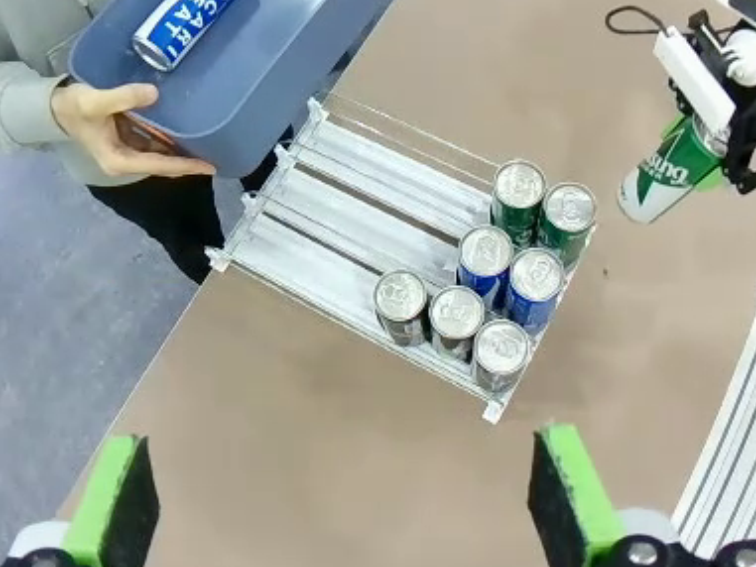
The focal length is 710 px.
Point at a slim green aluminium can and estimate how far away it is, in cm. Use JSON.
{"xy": [520, 181], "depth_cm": 67.9}
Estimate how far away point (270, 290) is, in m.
0.82
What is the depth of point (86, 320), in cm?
182.6
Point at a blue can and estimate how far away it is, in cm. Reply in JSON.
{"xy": [193, 6], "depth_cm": 67.8}
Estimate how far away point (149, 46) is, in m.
0.66
